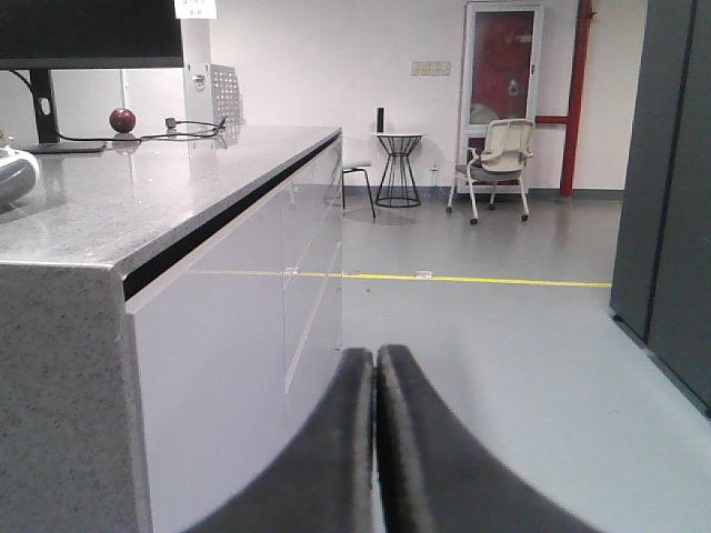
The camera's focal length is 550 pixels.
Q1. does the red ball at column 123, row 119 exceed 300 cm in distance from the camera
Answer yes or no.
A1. No.

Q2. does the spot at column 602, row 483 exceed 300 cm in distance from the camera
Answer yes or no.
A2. No.

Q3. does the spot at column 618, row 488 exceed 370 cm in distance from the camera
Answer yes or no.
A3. No.

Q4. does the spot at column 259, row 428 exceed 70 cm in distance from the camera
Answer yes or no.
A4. Yes.

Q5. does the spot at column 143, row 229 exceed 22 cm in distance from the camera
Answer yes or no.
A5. Yes.

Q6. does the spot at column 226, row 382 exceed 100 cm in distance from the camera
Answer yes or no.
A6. No.

